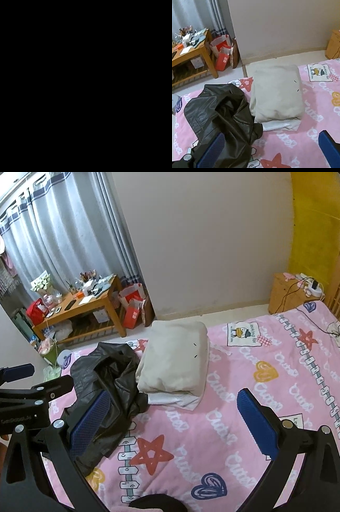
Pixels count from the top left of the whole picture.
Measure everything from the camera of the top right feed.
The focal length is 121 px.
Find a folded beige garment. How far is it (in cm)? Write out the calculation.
Position in the image: (277, 93)
Edge pixels: (250, 98), (302, 97)
Span in the image = √((302 - 250)² + (98 - 97)²) = 52 px
Physical span ≈ 26.2 cm
Distance = focal length · physical span / span in the image = 121 · 26.2 / 52 = 61.0 cm
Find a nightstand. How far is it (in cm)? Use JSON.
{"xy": [339, 44], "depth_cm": 119.8}
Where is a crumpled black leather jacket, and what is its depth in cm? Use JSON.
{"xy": [224, 118], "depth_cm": 50.8}
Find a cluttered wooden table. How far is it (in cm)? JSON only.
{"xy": [193, 54], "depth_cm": 105.7}
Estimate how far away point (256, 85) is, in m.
0.64
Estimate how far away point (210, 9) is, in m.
1.05
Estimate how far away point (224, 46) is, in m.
1.39
